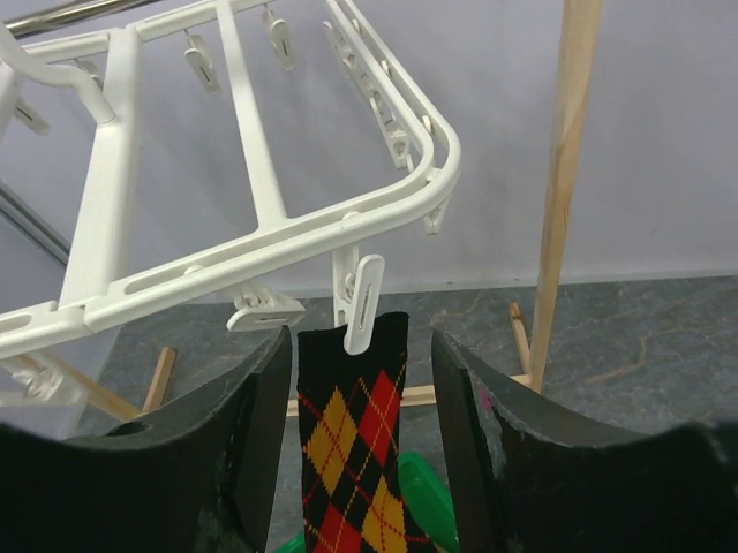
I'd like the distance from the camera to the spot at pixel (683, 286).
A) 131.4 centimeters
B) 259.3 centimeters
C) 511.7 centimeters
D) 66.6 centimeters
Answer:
D) 66.6 centimeters
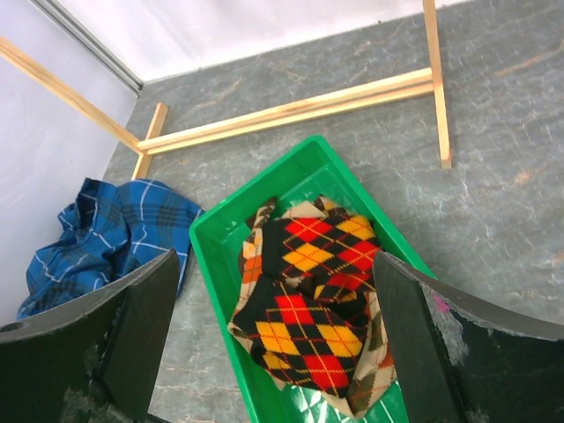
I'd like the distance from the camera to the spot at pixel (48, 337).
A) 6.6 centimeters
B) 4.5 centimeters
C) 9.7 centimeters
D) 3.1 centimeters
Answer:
A) 6.6 centimeters
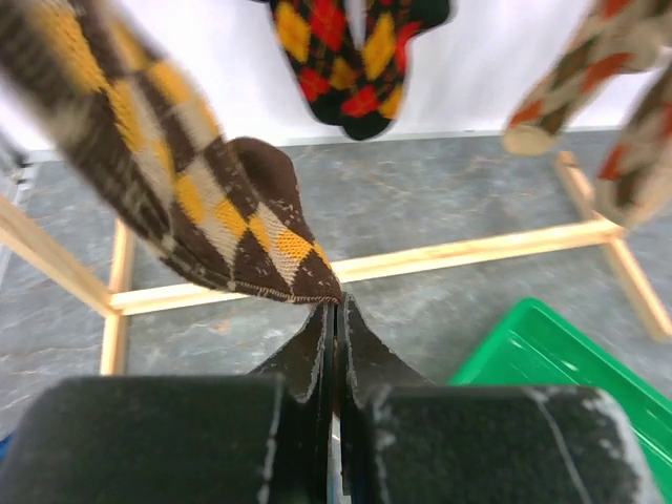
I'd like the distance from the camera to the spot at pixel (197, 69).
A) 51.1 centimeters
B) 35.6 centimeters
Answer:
A) 51.1 centimeters
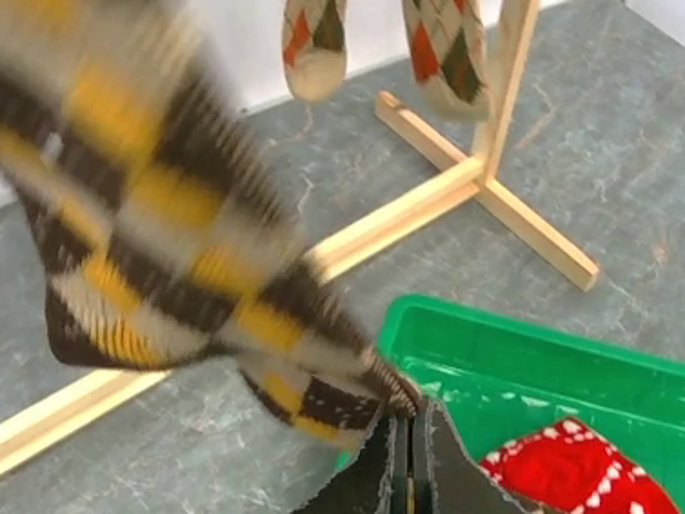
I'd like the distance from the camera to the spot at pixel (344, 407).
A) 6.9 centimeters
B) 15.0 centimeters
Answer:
B) 15.0 centimeters
